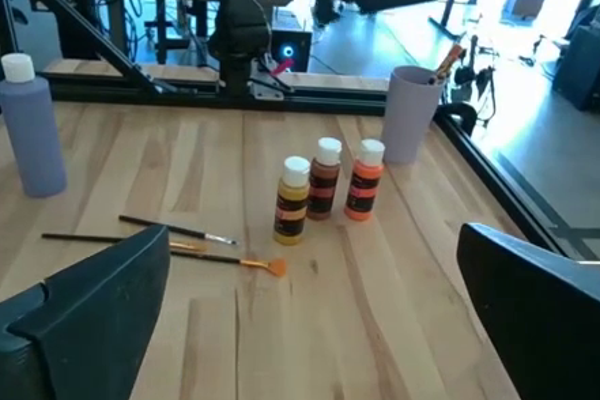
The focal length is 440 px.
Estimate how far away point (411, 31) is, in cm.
403.0
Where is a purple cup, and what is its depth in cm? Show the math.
Position in the image: (408, 114)
Opposite edges: (390, 162), (422, 66)
Apparent span = √((422 − 390)² + (162 − 66)²) = 101 px
Physical span ≈ 14.6 cm
Distance from the camera = focal length × physical span / apparent span = 440 × 14.6 / 101 = 63.6 cm
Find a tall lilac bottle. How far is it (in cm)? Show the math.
Position in the image: (34, 129)
Opposite edges: (16, 53), (44, 196)
Apparent span = √((44 − 16)² + (196 − 53)²) = 146 px
Physical span ≈ 16.6 cm
Distance from the camera = focal length × physical span / apparent span = 440 × 16.6 / 146 = 50.0 cm
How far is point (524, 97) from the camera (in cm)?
324.0
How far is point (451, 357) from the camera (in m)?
0.393
